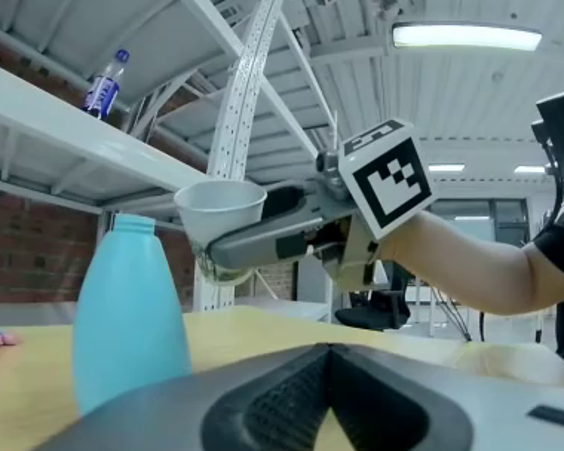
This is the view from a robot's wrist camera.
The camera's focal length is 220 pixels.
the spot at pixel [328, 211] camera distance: 6.6 inches
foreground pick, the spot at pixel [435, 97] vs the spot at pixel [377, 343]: the spot at pixel [377, 343]
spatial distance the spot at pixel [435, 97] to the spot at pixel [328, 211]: 114.8 inches
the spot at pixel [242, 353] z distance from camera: 10.6 inches
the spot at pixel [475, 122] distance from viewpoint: 85.1 inches
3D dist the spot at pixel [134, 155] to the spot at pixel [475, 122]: 140.8 inches
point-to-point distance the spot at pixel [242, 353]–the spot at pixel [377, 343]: 7.9 inches
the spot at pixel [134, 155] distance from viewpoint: 12.7 inches
